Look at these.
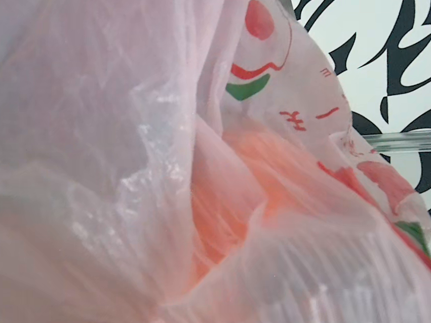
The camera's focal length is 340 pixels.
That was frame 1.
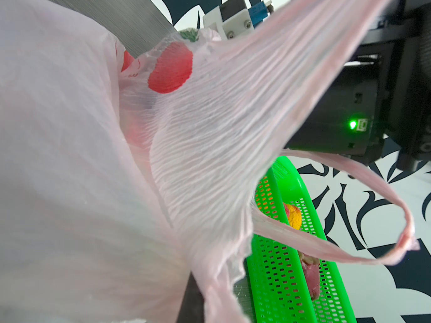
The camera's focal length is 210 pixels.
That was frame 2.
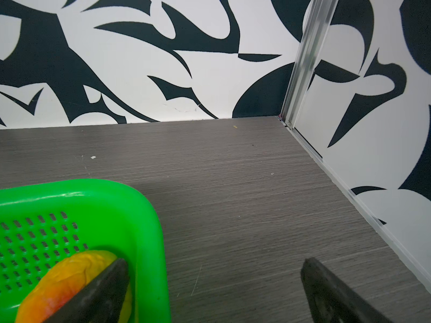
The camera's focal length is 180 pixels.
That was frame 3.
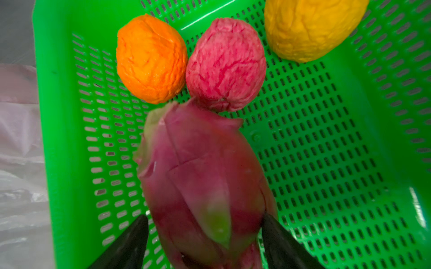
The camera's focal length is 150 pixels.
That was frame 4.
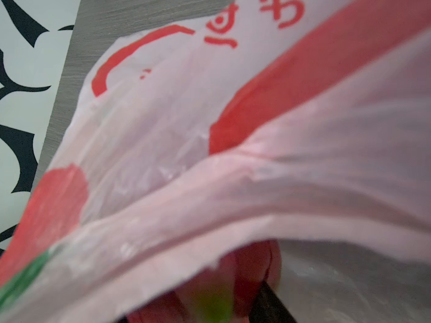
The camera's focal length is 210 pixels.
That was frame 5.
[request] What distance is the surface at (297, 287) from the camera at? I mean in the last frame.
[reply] 15.4cm.
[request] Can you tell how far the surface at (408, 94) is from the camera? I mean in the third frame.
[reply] The camera is 24.7cm from the surface at (408, 94).
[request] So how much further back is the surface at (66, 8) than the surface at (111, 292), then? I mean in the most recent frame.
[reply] It's 30.5cm deeper.
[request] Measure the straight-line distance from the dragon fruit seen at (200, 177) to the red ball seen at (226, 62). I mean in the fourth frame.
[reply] ~8.1cm
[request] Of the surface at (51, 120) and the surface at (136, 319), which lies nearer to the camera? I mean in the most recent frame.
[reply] the surface at (136, 319)
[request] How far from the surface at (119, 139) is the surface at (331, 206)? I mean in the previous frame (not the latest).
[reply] My estimate is 19.9cm.
